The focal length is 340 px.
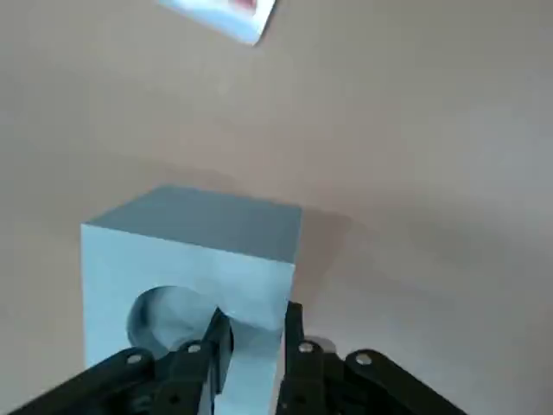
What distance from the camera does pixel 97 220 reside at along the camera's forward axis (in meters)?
0.141

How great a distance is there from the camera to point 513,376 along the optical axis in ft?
1.038

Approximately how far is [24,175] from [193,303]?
278mm

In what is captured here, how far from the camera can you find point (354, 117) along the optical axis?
279 mm

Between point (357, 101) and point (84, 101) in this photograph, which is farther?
point (84, 101)

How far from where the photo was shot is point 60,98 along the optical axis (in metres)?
0.303

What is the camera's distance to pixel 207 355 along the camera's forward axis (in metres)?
0.105

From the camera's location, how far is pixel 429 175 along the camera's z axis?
0.929 feet

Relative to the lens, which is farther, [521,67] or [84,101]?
[84,101]

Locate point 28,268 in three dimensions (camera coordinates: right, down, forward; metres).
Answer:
(-0.262, 0.059, 0.349)

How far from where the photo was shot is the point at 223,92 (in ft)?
0.937

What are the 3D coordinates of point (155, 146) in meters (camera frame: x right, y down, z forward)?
(-0.111, -0.060, 0.303)

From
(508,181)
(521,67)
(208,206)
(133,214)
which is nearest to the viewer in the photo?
(133,214)

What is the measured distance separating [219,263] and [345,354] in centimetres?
24.7

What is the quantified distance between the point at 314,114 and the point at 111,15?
0.625 ft

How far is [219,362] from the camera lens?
117mm

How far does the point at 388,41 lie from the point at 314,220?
0.158m

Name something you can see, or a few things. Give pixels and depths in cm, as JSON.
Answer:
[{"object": "grey block", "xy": [104, 286], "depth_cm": 14.4}]
